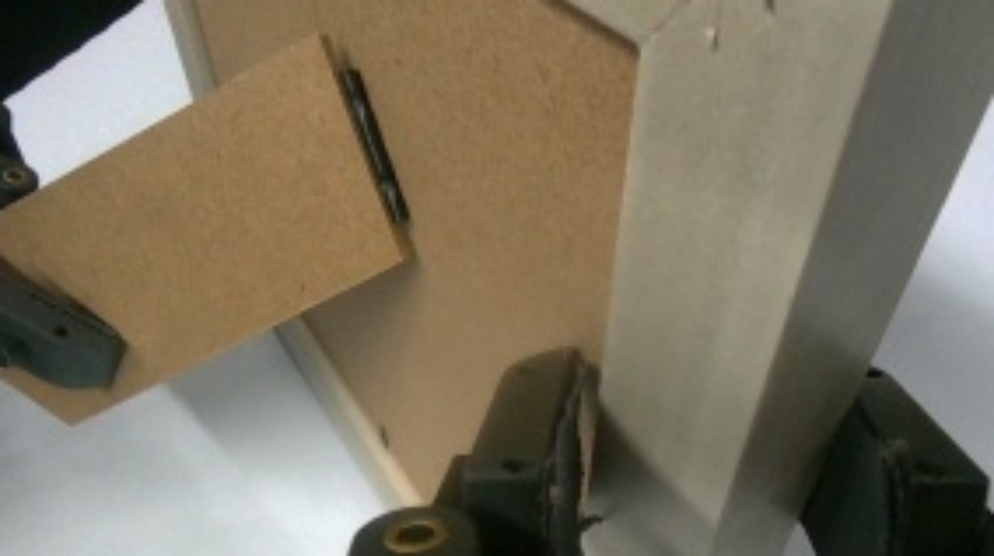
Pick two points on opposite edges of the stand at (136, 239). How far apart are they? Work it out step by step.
Actual size ≈ 5.3 cm
Edges: (95, 158), (198, 361)
Size in pixels = √((198 - 95)² + (361 - 158)²) = 228 px
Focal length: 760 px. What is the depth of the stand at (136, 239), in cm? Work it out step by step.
Depth = focal length · actual size / size in pixels = 760 · 5.3 / 228 = 17.7 cm
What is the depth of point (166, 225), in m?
0.18
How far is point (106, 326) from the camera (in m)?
0.20
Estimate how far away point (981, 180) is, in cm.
25.3
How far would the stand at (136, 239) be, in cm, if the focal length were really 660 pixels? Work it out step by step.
Depth = focal length · actual size / size in pixels = 660 · 5.3 / 228 = 15.3 cm
